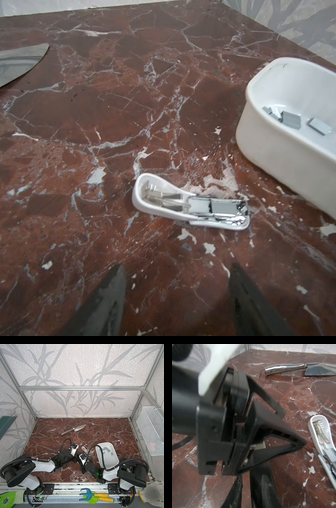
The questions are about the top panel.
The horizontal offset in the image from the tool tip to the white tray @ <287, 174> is 0.117 metres to the right.
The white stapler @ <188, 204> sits 0.167 metres from the camera.
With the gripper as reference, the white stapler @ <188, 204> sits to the right.
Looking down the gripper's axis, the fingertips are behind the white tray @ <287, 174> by 0.109 metres.
